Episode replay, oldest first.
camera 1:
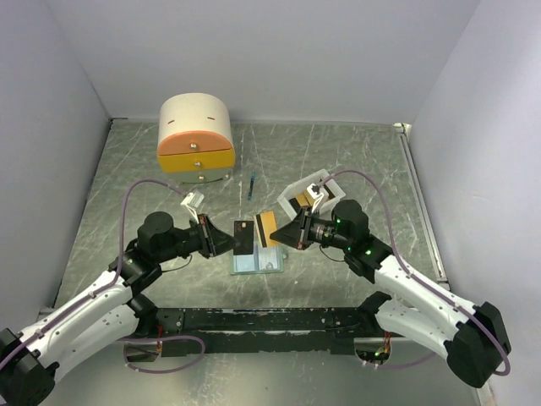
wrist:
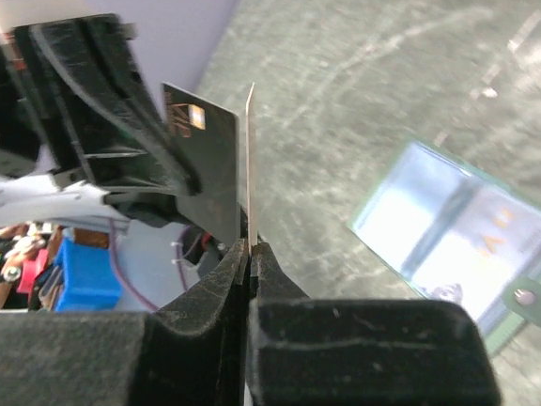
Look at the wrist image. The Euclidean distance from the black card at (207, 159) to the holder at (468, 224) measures 0.203 m.
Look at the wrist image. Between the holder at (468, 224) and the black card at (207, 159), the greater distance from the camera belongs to the holder.
